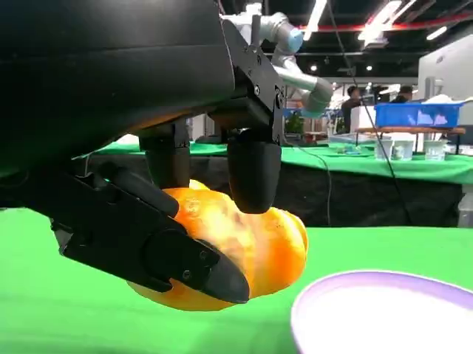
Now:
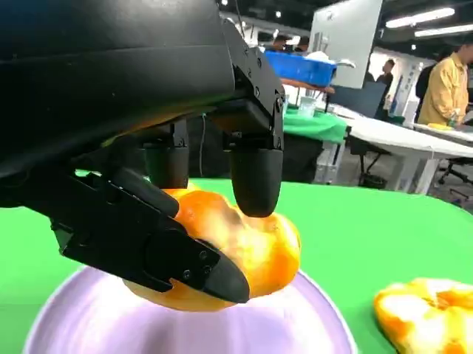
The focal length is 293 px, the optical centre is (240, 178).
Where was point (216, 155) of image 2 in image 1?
[343, 207]
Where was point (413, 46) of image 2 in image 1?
out of view
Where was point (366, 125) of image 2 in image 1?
out of view
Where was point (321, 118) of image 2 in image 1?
[454, 161]
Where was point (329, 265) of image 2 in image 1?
out of view
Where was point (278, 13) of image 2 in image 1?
[369, 67]
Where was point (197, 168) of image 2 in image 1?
[325, 221]
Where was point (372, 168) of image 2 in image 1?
out of view
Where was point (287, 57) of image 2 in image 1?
[401, 106]
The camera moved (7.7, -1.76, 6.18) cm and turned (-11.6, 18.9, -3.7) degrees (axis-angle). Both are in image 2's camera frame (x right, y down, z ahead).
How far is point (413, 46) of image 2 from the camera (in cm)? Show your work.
Match in image 1: out of view, so can't triangulate
Estimated depth: about 492.7 cm
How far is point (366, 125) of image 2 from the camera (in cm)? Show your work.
Match in image 1: out of view, so can't triangulate
Estimated depth: about 126.8 cm
